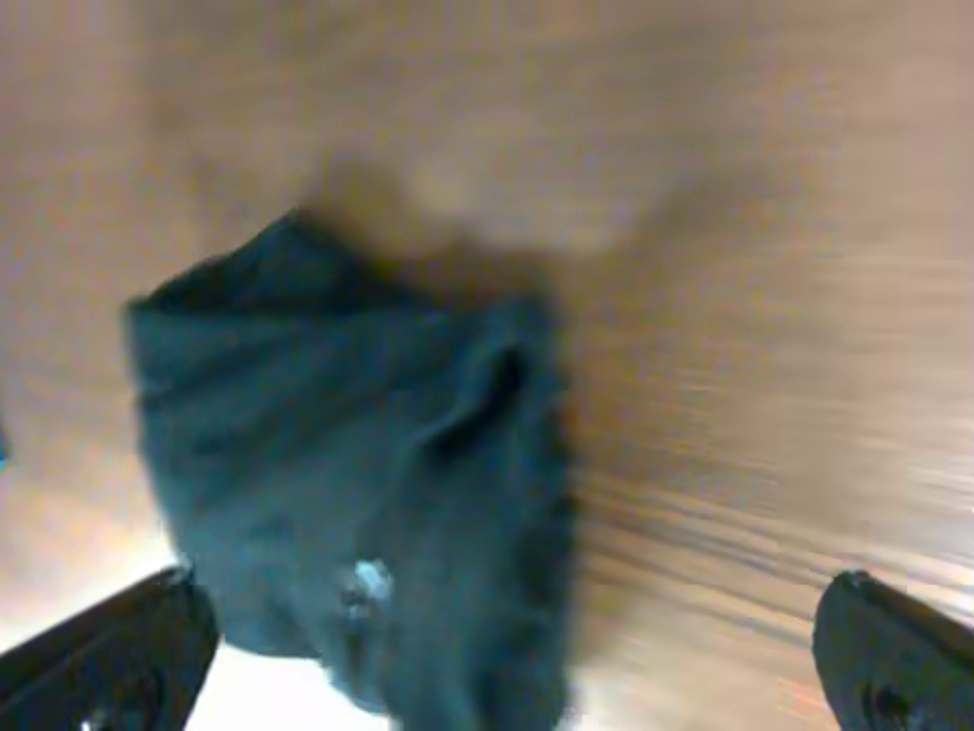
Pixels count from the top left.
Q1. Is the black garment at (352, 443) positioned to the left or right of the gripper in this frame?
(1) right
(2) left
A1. (2)

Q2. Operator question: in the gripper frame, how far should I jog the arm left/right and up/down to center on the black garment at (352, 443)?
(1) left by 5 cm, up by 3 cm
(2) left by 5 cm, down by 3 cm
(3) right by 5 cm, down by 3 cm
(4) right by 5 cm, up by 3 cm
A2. (2)

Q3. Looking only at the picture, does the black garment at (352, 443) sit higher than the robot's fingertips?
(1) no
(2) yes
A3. (2)

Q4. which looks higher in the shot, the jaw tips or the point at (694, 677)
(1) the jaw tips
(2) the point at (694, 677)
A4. (1)

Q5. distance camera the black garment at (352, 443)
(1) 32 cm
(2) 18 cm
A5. (2)

